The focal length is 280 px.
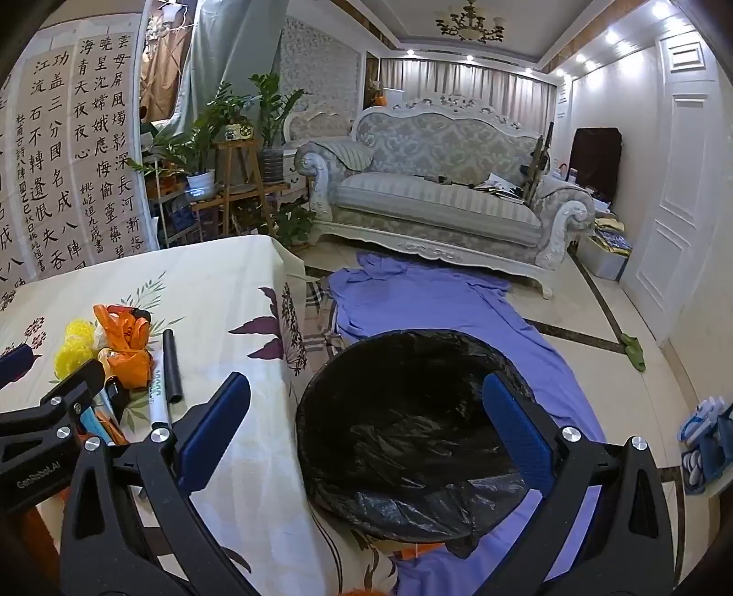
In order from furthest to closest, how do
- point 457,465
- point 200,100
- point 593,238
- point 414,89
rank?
point 414,89
point 593,238
point 200,100
point 457,465

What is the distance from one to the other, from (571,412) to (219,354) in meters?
1.166

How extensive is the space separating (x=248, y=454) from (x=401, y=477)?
0.818 ft

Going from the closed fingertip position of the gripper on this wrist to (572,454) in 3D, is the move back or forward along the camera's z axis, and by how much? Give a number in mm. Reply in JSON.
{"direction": "back", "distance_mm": 77}

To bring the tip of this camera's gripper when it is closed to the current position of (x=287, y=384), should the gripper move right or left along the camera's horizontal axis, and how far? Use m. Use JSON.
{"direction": "left", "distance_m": 0.067}

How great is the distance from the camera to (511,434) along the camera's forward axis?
0.081 metres

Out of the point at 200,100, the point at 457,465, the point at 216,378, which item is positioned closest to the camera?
the point at 216,378

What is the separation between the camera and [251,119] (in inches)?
47.18

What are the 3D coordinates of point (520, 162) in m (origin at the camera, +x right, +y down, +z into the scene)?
(1.124, -0.982, 1.689)

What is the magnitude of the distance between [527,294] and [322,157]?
1506mm

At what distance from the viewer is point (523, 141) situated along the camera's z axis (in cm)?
165.7

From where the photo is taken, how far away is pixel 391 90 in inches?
173.92

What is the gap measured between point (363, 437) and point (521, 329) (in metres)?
1.137

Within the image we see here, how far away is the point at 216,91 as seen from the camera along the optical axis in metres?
1.124

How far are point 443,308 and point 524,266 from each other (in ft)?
2.006

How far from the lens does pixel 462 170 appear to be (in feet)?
6.087

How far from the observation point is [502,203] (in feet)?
4.582

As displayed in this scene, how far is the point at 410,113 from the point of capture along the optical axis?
1.908 m

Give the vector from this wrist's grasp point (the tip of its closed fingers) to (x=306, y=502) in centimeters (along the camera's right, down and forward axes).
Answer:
(-3.9, 9.1, 0.9)

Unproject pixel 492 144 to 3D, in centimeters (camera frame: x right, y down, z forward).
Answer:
(93.1, -112.4, 173.1)

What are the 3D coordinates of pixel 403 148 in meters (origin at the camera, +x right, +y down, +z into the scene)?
(0.280, -1.125, 1.940)

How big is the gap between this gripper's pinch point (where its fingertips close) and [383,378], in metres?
0.261

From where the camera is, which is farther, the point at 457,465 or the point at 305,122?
the point at 305,122

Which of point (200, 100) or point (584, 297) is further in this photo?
point (584, 297)

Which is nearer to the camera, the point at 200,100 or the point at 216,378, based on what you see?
the point at 216,378

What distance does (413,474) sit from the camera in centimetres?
32.5

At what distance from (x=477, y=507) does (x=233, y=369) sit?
251mm
